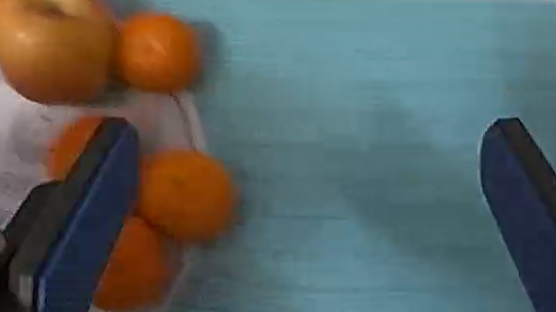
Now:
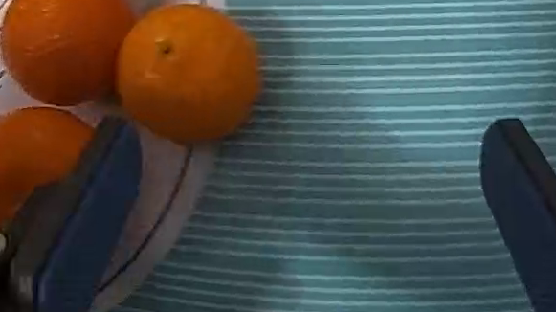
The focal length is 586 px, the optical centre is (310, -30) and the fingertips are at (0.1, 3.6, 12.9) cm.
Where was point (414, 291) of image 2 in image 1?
out of view
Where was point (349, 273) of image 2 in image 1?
out of view
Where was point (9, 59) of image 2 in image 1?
[45, 173]
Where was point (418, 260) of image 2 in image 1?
out of view
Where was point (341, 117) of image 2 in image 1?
[299, 229]
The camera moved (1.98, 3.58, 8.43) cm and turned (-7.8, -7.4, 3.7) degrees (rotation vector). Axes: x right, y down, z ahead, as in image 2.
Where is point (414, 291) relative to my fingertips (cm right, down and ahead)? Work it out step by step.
Same point in image 1: out of view, so can't triangulate
Estimated depth: about 14.3 cm
Right of the camera: about 2.9 cm
Down from the camera: about 8.9 cm
From the fingertips = (right, down, depth) - fingertips = (2.9, 8.9, 14.3) - (0.1, 3.6, 12.9) = (2.8, 5.3, 1.4) cm
If I closed now, would that point be between the fingertips? no
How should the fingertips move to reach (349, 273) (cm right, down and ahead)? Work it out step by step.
Same point in image 1: out of view, so can't triangulate
Estimated depth: about 14.8 cm
Right of the camera: about 1.1 cm
Down from the camera: about 8.5 cm
From the fingertips = (right, down, depth) - fingertips = (1.1, 8.5, 14.8) - (0.1, 3.6, 12.9) = (1.0, 4.9, 1.9) cm
If I closed now, would that point be between the fingertips? no
